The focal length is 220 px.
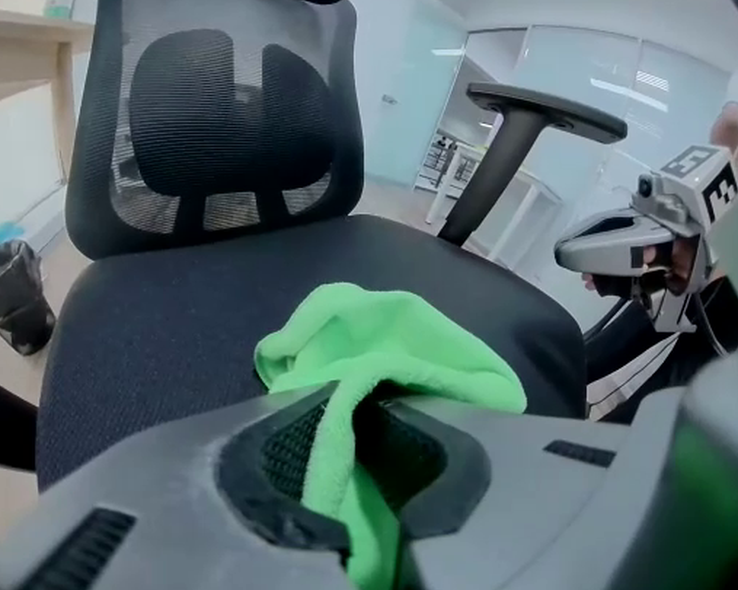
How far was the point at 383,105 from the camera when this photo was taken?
2.010m

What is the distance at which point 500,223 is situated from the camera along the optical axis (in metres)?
1.894

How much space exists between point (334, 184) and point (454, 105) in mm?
3263

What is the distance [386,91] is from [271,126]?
263.8cm

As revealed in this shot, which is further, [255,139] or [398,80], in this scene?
[398,80]

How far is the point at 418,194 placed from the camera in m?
2.865

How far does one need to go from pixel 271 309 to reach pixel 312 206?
291 mm

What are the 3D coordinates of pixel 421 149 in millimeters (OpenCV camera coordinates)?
(737, -1932, 2558)

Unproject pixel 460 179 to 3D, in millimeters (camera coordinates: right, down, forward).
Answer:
(1433, -1729, 2992)

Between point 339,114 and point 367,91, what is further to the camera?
point 367,91

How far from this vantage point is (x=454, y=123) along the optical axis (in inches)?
97.58

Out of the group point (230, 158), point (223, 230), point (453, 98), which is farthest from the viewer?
point (453, 98)

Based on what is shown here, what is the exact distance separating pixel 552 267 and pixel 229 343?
7.083 feet

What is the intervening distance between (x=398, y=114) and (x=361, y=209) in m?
1.544

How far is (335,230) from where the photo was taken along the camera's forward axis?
342mm

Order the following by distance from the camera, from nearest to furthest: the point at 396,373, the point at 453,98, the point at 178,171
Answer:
the point at 396,373 < the point at 178,171 < the point at 453,98

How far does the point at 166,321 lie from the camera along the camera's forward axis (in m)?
0.135

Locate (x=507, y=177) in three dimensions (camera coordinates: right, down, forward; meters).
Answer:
(0.222, -0.180, 0.291)

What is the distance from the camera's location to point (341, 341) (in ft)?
0.399

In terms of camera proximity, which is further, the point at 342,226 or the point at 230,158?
the point at 342,226

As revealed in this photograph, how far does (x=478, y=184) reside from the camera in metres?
0.319

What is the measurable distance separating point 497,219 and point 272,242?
2238 millimetres

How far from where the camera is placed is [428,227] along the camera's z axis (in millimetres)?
1936
